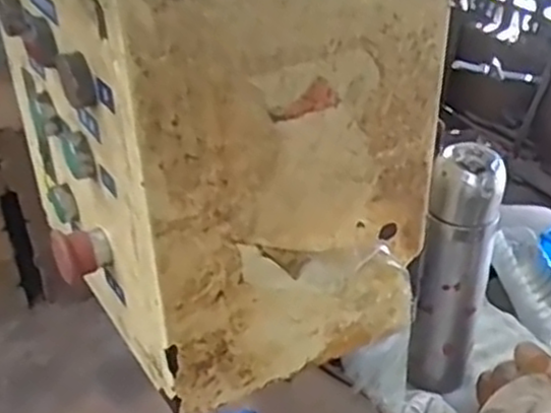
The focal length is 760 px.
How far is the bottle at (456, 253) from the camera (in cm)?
68.0
